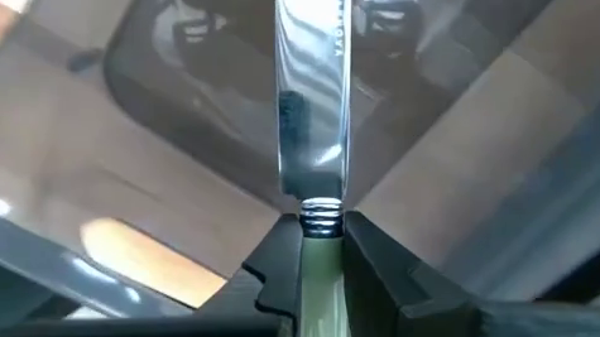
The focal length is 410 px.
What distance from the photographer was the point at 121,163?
0.17 meters

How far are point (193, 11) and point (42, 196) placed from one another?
0.358 ft

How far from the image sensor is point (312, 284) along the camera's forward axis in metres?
0.10

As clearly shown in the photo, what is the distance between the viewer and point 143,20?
5.77 inches

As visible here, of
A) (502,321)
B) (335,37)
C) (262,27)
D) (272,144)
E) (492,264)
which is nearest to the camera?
(502,321)

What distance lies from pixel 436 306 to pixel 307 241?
4.2 cm

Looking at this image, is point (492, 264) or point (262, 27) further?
point (492, 264)

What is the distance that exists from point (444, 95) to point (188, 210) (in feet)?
0.39

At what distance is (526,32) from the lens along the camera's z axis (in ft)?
0.50

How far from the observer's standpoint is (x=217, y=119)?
0.540ft

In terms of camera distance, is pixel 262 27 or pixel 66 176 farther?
pixel 66 176

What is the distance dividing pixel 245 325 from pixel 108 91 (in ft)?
0.49

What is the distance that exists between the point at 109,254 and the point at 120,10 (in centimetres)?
11.4

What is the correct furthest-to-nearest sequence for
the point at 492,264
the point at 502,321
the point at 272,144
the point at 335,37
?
the point at 492,264 > the point at 272,144 > the point at 335,37 > the point at 502,321

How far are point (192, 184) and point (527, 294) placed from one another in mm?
174

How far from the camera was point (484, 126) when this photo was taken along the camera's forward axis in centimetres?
17.0

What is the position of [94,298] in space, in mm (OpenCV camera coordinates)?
(-107, 67, 207)

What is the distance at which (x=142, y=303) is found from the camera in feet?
0.68

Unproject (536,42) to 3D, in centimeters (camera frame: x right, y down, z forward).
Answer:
(8.8, -4.7, 15.5)

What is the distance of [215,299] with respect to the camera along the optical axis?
0.06 metres

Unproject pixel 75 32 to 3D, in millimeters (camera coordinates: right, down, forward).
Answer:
(-84, -51, 147)

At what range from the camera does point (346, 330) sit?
0.335ft

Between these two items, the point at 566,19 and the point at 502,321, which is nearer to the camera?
the point at 502,321
